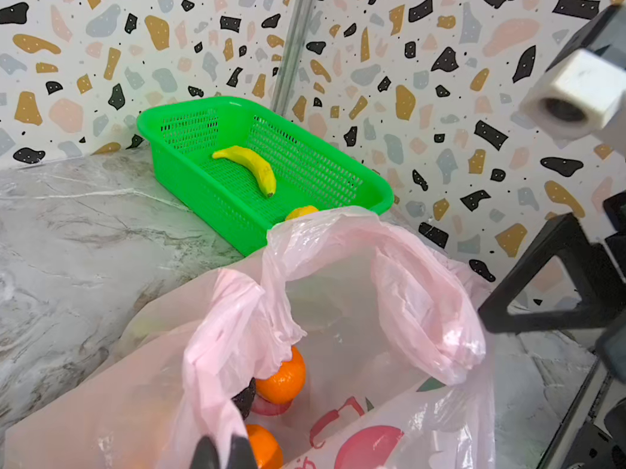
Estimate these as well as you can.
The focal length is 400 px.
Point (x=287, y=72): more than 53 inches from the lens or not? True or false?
false

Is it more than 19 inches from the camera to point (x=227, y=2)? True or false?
true

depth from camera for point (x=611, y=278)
10.8 inches

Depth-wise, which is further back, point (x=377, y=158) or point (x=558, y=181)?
point (x=377, y=158)

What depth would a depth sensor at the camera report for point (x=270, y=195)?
27.1 inches

